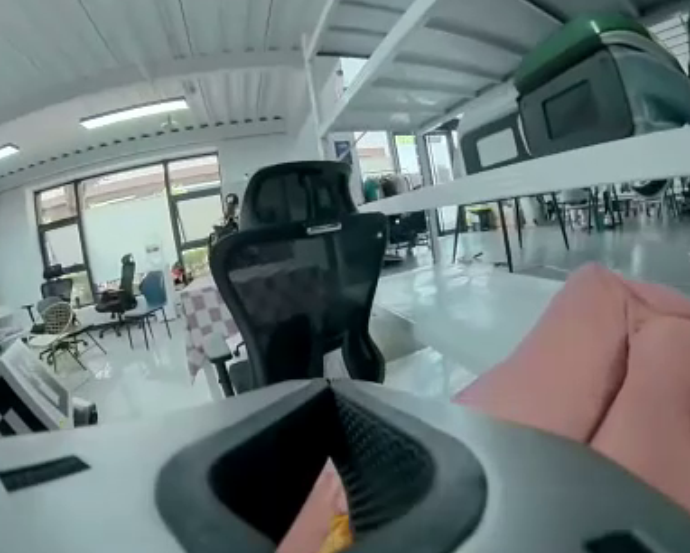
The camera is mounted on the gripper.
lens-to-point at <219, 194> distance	3.99 m.
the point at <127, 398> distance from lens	1.80 m.
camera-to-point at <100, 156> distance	3.08 m.
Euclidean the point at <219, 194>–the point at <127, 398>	3.21 m.
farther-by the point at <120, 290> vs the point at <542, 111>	2.77 m.
